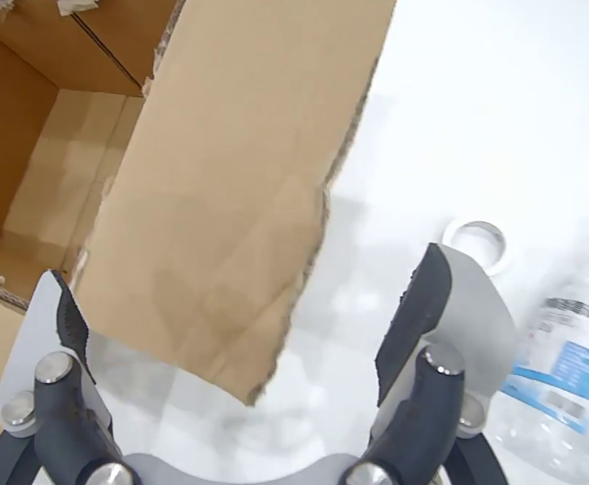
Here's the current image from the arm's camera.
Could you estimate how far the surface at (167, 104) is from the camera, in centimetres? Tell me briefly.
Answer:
From the viewpoint of this photo, the surface at (167, 104) is 18.4 cm away.
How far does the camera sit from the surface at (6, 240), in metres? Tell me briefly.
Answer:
The depth of the surface at (6, 240) is 0.396 m.
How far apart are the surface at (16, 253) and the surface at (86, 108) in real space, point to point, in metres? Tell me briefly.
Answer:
As the crow flies, the surface at (16, 253) to the surface at (86, 108) is 0.194 m.
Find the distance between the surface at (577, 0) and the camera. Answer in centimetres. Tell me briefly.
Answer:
Looking through the camera, the surface at (577, 0) is about 31.9 cm away.
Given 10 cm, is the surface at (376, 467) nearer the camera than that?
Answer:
Yes.
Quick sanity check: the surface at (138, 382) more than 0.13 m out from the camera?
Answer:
Yes.
